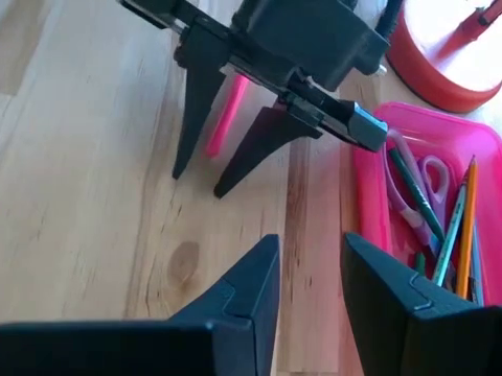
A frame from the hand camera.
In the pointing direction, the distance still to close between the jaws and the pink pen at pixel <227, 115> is 15.1 centimetres.
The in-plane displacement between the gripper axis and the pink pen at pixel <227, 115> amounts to 4.6 centimetres to the left and 2.0 centimetres up.
